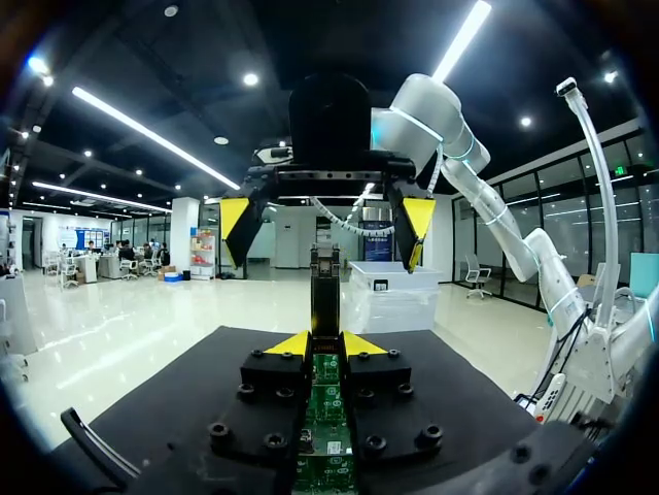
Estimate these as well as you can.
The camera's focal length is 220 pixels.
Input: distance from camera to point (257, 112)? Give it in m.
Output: 2.4 metres
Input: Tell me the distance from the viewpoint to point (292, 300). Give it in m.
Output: 3.7 metres
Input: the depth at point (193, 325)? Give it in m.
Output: 2.2 metres
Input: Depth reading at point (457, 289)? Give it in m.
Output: 4.8 metres
